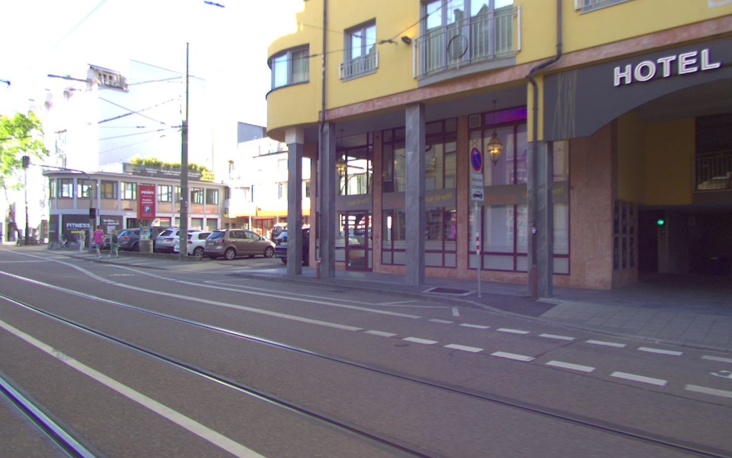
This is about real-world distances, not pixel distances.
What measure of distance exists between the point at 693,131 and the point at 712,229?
1425 cm

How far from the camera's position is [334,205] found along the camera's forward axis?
15.8 meters

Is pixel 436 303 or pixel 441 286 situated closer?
pixel 436 303

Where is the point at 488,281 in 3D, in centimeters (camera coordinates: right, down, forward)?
(371, 153, 1492)

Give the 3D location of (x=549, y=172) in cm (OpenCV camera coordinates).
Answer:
(415, -124, 1110)

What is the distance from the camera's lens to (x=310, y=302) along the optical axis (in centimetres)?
1109

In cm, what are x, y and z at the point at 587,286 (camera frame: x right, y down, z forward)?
(587, 149, 1310)

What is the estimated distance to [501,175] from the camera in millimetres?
14876

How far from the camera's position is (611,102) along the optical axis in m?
10.2

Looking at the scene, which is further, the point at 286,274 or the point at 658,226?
the point at 658,226

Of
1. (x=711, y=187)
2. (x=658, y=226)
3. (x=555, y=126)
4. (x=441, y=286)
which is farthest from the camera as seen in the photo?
(x=658, y=226)

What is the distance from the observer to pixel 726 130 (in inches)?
712

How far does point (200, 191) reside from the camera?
5092 cm

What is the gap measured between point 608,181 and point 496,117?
4256 millimetres

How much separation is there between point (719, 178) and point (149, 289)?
1653cm

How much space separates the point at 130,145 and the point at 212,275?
126 feet

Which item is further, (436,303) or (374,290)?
(374,290)

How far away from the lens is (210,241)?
25054mm

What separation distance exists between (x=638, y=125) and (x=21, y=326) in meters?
16.4

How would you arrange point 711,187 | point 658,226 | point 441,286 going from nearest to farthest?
point 441,286
point 711,187
point 658,226

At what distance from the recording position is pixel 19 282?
1512cm

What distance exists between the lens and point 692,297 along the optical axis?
11.2 m

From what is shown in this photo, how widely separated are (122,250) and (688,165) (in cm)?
3068
